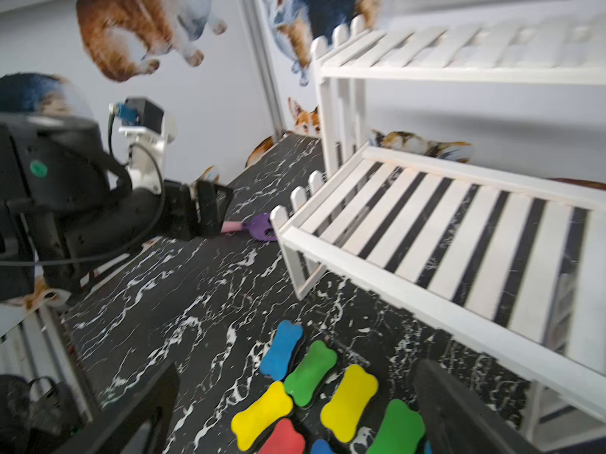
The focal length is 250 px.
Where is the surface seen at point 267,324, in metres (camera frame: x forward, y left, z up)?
(0.388, 0.056, -0.139)

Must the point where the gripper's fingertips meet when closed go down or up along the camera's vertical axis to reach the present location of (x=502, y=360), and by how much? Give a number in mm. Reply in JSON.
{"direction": "down", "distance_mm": 39}

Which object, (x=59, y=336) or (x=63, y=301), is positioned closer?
(x=59, y=336)

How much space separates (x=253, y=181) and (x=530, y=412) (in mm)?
620

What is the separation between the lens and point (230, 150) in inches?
29.85

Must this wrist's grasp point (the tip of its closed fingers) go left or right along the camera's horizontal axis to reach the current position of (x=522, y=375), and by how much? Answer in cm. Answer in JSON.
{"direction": "right", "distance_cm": 15.9}

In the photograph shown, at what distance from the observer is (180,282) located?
47.8 centimetres

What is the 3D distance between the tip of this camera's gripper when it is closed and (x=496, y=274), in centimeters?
22.4

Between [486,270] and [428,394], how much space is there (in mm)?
191

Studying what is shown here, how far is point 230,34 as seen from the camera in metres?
0.648

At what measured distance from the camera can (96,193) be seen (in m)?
0.229

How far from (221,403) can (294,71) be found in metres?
0.734

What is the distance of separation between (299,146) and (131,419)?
2.434 feet

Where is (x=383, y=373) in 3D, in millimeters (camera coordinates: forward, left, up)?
(315, -99, -169)

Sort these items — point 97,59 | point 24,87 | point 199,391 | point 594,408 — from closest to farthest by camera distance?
point 594,408 → point 199,391 → point 24,87 → point 97,59

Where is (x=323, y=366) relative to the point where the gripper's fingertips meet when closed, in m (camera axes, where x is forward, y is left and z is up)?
(0.220, -0.026, -0.110)

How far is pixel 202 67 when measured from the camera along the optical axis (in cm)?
61.9

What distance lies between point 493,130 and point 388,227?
387 mm

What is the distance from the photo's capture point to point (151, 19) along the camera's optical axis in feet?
1.685

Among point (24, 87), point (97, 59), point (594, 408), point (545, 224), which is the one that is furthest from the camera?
point (97, 59)

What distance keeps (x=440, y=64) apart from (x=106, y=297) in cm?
62.2

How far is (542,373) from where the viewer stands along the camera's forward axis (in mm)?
173

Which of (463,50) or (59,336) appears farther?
(59,336)

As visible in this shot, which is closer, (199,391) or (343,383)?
(343,383)

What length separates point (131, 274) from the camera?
1.701ft

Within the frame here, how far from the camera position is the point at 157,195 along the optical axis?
0.985 ft

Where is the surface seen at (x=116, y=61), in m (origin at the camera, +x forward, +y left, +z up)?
(0.491, 0.365, 0.302)
